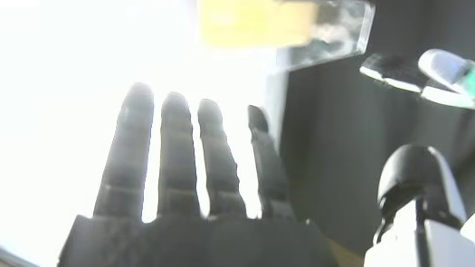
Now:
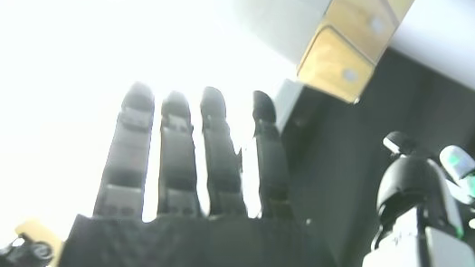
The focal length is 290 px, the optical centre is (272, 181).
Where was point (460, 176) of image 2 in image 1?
[452, 81]
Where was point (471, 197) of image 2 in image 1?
out of view
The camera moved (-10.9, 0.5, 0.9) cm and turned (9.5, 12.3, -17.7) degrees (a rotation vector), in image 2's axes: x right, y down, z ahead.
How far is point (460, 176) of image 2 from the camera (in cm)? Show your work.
In image 1: (452, 81)
Lens distortion: too large to triangulate
Depth ≈ 42.1 cm
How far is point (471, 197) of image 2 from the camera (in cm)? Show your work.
In image 1: out of view, so can't triangulate
Depth ≈ 44.7 cm
